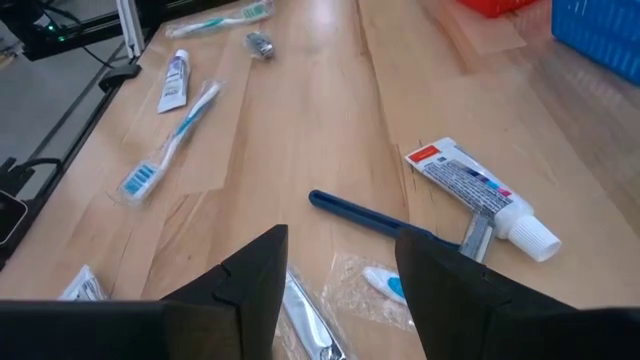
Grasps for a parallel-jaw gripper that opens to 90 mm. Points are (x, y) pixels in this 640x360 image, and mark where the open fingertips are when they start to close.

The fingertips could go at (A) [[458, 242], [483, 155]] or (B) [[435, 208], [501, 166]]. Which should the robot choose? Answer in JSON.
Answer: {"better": "B", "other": "finger_hits_object"}

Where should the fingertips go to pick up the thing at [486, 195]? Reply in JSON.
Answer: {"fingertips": [[434, 208], [509, 181]]}

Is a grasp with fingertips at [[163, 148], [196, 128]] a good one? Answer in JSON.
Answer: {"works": false, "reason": "slips"}

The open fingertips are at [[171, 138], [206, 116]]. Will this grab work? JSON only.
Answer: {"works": false, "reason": "slips"}

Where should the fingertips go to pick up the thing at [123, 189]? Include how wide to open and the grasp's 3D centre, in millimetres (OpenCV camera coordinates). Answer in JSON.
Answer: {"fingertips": [[166, 137], [194, 138]], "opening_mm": 36, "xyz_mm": [-136, -44, 321]}

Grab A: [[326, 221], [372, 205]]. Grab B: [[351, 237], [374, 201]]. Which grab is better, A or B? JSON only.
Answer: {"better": "B", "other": "slips"}

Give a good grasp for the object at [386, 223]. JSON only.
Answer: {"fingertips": [[337, 232], [360, 195]]}

